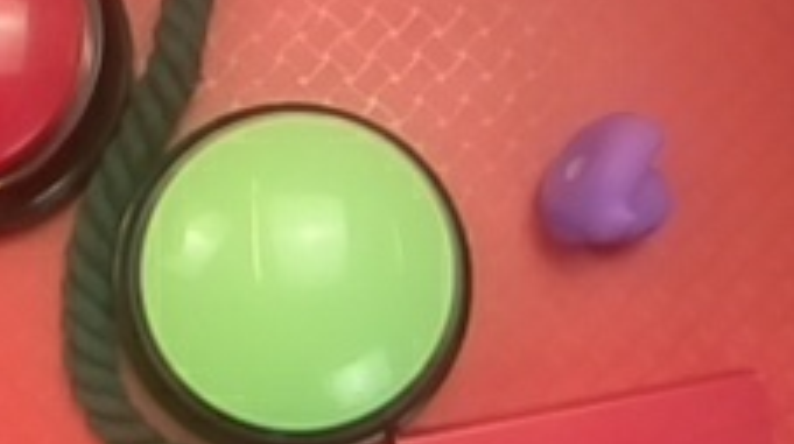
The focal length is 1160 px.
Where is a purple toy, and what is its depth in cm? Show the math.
Pixel: (599, 194)
Opposite edges: (605, 120), (605, 246)
Size in the image = 246 - 120 = 126 px
Physical size ≈ 3.0 cm
Depth = focal length × physical size / size in the image = 1160 × 3.0 / 126 = 27.6 cm
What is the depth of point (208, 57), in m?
0.293
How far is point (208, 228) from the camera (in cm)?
26.3
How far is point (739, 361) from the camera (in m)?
0.293
